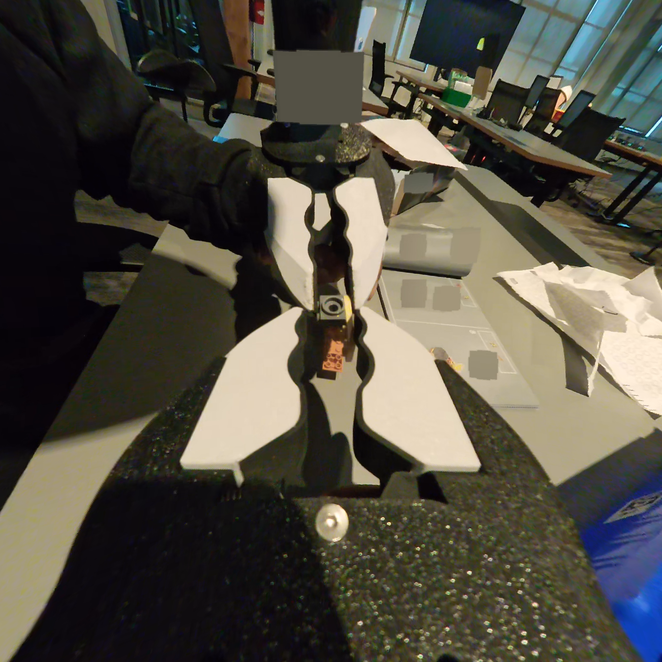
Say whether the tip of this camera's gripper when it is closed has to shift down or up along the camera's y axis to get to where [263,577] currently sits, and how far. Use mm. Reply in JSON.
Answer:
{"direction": "down", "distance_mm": 48}

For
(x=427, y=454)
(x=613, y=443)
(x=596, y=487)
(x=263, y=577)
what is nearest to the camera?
(x=263, y=577)

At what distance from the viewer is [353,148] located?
182 mm

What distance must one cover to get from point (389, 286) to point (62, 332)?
0.297 m

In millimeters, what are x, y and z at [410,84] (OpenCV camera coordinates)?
(1110, -3437, 3880)

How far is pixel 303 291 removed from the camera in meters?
0.143

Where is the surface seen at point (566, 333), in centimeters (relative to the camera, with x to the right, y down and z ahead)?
(28.1, 0.3, 33.1)

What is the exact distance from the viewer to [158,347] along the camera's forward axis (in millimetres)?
215

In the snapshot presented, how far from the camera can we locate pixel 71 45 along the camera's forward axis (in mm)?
208

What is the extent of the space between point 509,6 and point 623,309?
7043 mm

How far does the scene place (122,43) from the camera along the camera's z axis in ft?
9.545

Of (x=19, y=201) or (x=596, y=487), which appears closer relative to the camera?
(x=19, y=201)

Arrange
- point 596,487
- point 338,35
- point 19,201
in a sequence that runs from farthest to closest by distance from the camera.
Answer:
point 596,487 > point 19,201 > point 338,35

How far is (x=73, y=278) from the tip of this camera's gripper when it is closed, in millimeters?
218

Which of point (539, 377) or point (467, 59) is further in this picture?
point (467, 59)

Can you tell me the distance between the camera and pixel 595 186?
4.832 m

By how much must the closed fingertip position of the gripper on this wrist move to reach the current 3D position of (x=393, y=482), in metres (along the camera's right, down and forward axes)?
(0.014, 0.042, -0.085)

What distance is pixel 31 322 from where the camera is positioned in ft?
0.598

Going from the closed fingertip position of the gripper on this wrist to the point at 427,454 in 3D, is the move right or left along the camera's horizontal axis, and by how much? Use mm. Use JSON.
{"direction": "right", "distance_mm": 23}

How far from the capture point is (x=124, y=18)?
2.943 meters

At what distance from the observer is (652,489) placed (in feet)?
0.638

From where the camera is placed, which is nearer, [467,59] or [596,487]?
[596,487]

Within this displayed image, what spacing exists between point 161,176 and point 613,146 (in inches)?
207.46

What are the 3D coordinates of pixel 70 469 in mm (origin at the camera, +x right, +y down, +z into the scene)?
(-143, 76, 153)

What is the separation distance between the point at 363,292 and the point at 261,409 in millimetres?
90

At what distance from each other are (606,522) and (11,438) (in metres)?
0.362

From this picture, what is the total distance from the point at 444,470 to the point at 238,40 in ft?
10.544
